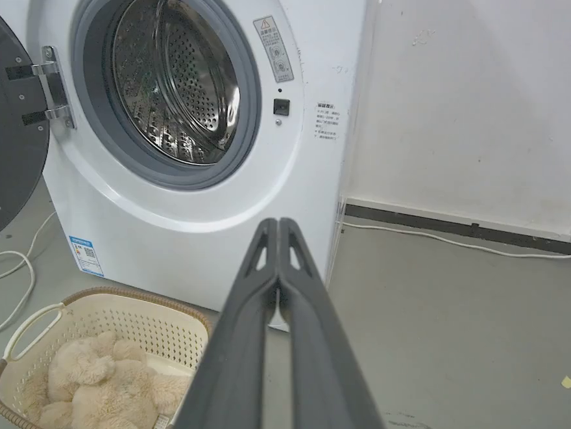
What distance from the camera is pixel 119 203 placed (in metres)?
0.616

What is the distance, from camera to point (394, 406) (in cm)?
58.4

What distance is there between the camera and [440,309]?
78.1 cm

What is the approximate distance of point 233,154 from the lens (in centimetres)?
50.4

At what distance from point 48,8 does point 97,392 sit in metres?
0.595

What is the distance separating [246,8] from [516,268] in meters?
0.960

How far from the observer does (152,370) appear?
1.731ft

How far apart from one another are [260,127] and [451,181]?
2.342 feet

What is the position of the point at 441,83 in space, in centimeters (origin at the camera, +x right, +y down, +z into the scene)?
(40.4, -33.9, 83.3)

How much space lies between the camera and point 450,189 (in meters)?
0.968

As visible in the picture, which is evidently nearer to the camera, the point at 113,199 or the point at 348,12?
the point at 348,12

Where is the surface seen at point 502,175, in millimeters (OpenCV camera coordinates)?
(606, -108, 908)

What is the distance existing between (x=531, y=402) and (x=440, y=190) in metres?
0.570

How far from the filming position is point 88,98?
0.530 meters

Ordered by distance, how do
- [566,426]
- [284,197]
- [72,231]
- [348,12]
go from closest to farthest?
1. [348,12]
2. [284,197]
3. [566,426]
4. [72,231]

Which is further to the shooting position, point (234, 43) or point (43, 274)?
point (43, 274)

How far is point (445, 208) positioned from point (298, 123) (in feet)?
2.421

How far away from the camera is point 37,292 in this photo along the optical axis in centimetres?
75.5

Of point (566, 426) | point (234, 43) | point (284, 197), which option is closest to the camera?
point (234, 43)

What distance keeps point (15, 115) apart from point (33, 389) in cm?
43.9

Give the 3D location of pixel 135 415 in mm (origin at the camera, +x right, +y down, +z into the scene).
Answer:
(-223, 298, 463)

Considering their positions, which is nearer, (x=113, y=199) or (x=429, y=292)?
(x=113, y=199)

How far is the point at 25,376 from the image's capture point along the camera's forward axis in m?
0.478
